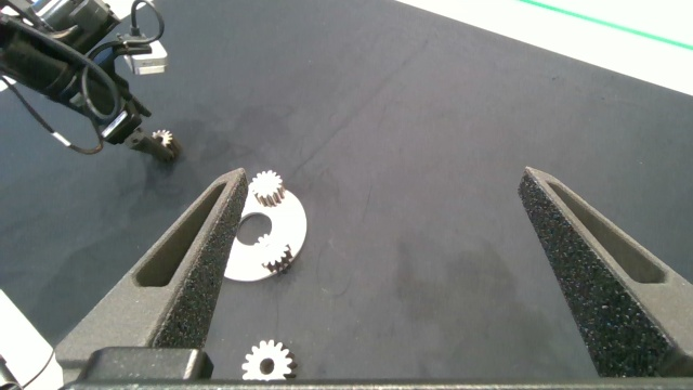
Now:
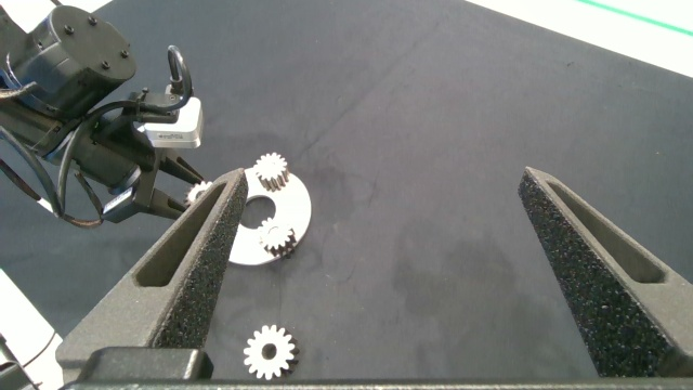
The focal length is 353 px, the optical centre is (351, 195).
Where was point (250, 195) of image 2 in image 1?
[247, 211]
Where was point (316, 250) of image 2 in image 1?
[312, 265]
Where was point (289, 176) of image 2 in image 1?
[285, 192]
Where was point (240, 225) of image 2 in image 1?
[237, 240]
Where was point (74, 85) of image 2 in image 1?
moved
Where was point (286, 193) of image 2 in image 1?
[282, 210]
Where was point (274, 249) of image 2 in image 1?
[271, 265]
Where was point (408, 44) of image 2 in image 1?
[399, 62]
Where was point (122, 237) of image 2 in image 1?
[122, 256]
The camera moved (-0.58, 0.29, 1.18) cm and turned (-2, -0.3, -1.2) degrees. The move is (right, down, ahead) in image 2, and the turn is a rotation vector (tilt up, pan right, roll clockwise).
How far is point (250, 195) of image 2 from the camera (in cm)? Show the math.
Match in image 1: (247, 211)
Lens distortion: small
Corrected for the turn = (247, 211) rotated by (2, 0.3, 1.2) degrees = (249, 196)
Shift in x = 249 - 250 = -1 px, too small to triangulate
Depth ≈ 45.5 cm
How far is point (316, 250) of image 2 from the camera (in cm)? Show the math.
Match in image 1: (312, 265)
Lens distortion: small
Corrected for the turn = (312, 265) rotated by (2, 0.3, 1.2) degrees = (313, 251)
Shift in x = 313 - 316 = -3 px, too small to triangulate
Depth ≈ 42.7 cm
